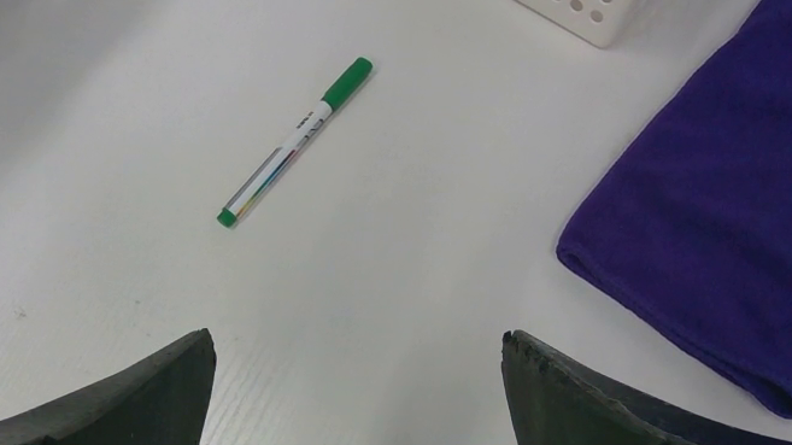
The side offset from the fingertips to the marker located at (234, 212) works out to 7.3 cm to the left.
The range from the camera to the marker is 30.4 cm.
